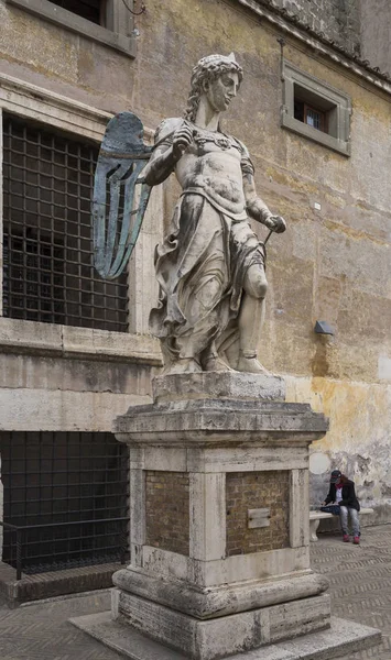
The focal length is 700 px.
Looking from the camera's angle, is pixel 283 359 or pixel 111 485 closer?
pixel 111 485

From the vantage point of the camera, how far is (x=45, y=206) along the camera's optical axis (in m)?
9.95

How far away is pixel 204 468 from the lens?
5.15 meters

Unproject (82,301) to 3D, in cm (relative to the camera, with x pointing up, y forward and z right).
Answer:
(40, 986, -160)

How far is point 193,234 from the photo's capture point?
579 centimetres

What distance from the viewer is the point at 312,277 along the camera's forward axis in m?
12.5

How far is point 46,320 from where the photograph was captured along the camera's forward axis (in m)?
9.52

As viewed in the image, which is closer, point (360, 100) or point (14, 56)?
point (14, 56)

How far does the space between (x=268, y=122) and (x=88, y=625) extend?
29.1ft

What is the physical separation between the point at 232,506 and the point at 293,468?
68 cm

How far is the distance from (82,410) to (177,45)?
18.9 ft

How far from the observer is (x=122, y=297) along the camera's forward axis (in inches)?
390

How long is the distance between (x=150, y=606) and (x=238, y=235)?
308 centimetres

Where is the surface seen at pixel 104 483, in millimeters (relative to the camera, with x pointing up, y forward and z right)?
(-2091, 9523, -1244)

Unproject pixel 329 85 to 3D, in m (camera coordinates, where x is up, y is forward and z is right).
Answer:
(4.60, 13.14, 2.52)

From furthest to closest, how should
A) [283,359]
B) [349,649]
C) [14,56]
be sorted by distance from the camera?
[283,359], [14,56], [349,649]

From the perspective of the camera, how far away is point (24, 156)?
920 cm

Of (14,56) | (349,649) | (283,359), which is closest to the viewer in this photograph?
(349,649)

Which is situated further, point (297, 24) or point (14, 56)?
point (297, 24)

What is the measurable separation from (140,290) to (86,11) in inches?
169

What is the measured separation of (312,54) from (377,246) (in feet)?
12.7

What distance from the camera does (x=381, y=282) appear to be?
13.9m

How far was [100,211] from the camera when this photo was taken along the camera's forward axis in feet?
20.3
